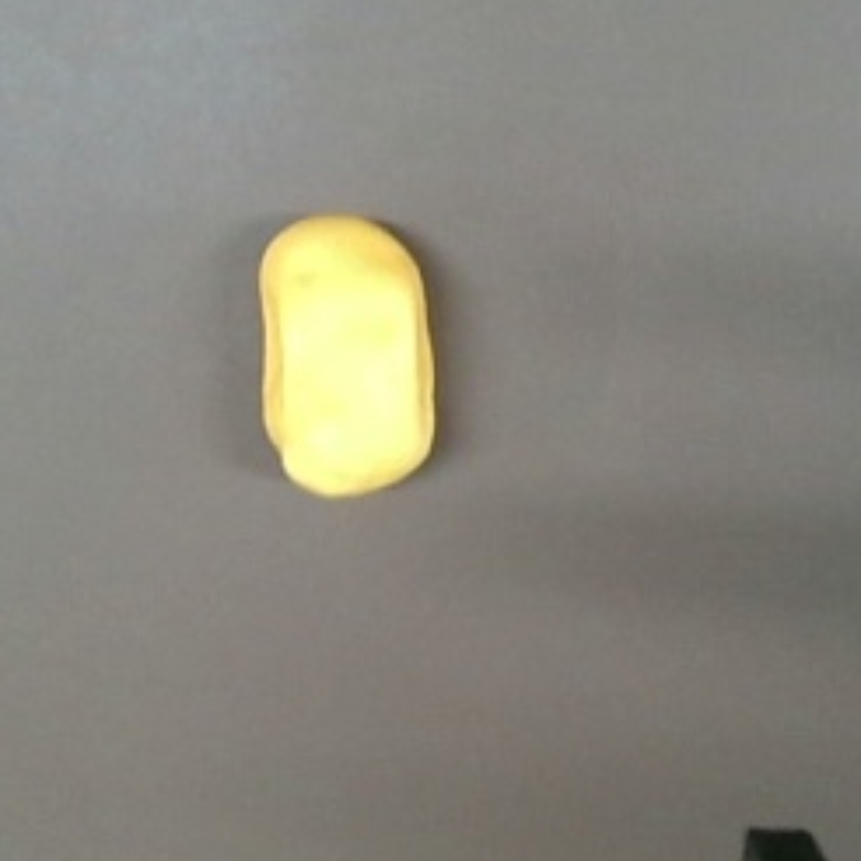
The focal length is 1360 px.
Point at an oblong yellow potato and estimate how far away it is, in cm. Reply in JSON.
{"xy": [337, 281], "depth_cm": 41.1}
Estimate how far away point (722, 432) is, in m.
0.47
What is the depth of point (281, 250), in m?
0.42
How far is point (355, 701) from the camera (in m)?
0.49
